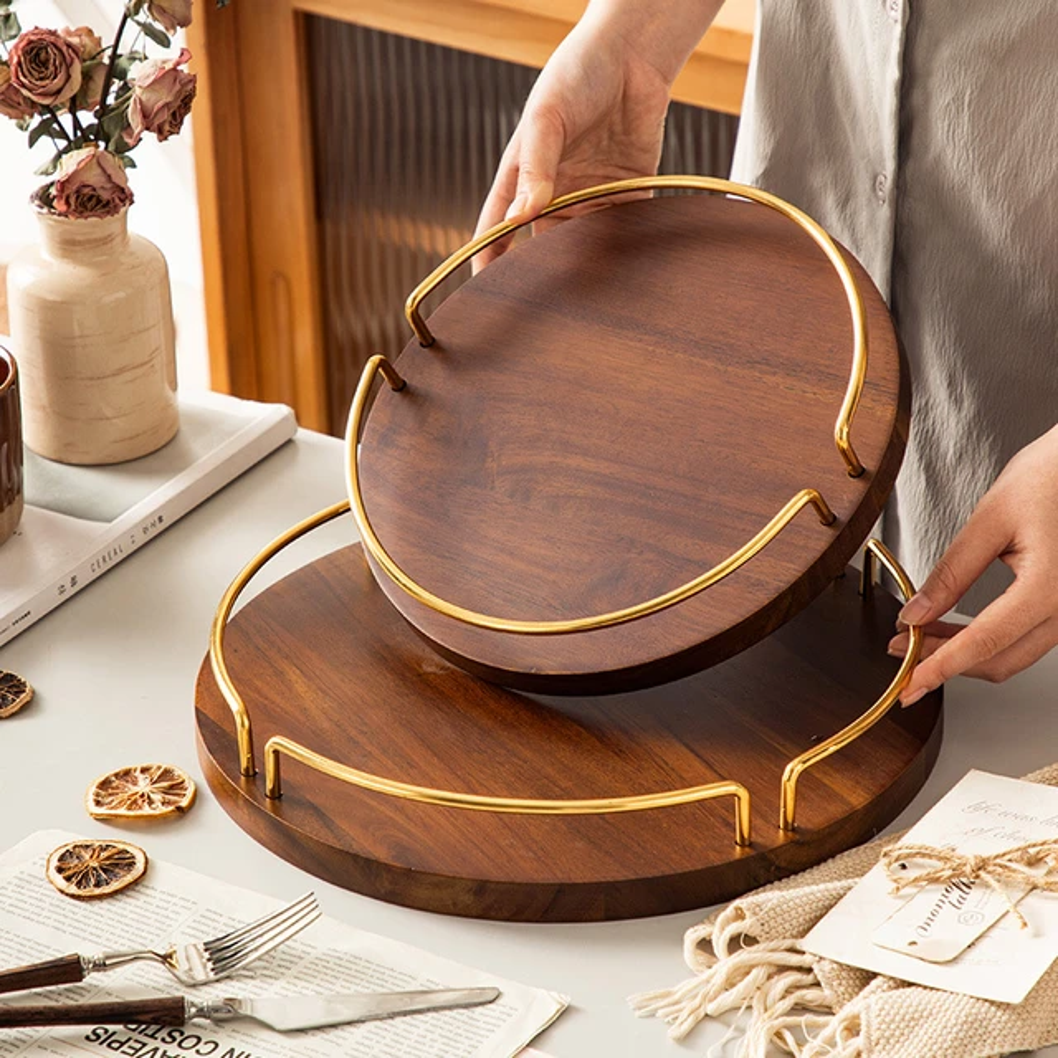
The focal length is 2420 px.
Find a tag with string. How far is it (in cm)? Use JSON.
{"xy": [949, 901], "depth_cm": 89.9}
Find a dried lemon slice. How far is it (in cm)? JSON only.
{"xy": [141, 792], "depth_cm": 98.7}
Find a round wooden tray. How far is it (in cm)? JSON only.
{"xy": [552, 752], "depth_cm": 97.6}
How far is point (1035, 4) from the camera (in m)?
1.150
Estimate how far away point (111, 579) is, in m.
1.150
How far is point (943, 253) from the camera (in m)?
1.239
